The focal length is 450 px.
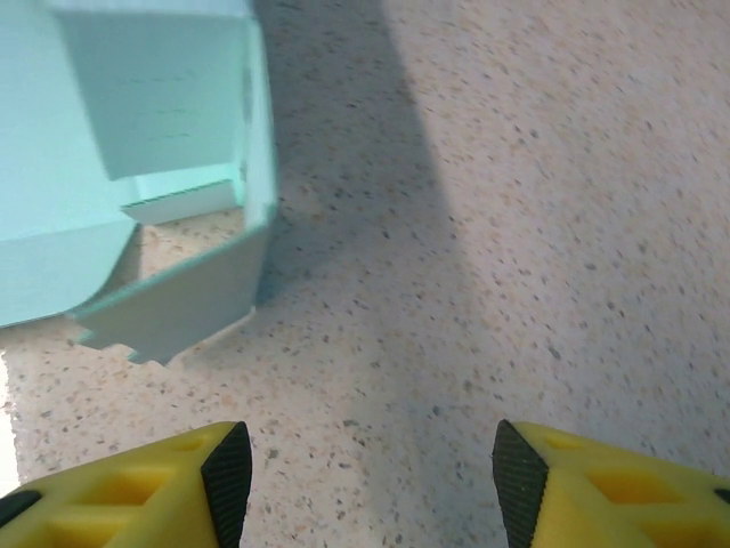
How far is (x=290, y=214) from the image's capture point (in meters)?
0.193

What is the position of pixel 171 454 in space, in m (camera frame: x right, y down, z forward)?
(-0.033, 0.029, 0.074)

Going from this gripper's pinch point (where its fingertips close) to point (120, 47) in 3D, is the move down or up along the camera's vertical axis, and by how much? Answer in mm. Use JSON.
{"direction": "up", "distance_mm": 84}

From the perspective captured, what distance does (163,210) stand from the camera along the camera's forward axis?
6.81 inches

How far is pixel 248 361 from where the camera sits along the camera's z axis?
17.7 centimetres

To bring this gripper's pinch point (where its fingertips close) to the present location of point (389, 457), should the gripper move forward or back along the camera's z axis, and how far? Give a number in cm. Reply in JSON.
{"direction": "forward", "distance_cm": 8.5}

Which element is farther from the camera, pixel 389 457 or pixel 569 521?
pixel 389 457

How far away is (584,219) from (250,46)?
179 mm

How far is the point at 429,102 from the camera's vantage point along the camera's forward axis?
21.8 cm

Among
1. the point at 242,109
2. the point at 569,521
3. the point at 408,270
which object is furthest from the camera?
the point at 408,270

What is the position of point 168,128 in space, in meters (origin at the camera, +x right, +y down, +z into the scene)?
(-0.053, -0.040, 0.119)

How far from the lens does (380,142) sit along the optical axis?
0.208m

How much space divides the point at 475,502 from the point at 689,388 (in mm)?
118

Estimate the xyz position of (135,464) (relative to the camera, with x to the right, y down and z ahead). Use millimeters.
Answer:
(-37, 30, 71)

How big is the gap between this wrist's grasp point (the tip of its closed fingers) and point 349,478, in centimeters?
9.2

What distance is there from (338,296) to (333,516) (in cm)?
8.6

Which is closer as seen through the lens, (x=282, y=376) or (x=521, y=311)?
(x=282, y=376)

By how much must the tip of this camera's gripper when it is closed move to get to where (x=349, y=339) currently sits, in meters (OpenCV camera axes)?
(-0.008, -0.009, 0.093)

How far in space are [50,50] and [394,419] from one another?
0.703 feet

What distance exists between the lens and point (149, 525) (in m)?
0.055

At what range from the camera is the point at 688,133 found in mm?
242

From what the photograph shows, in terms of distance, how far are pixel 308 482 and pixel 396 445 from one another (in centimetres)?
3.7

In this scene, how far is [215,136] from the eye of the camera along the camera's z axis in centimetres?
12.8

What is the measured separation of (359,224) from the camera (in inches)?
7.78

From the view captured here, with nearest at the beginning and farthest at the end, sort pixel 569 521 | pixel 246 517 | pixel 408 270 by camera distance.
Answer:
pixel 569 521 → pixel 246 517 → pixel 408 270

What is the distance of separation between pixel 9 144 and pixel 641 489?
23.4 cm

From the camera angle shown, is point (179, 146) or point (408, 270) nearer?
point (179, 146)
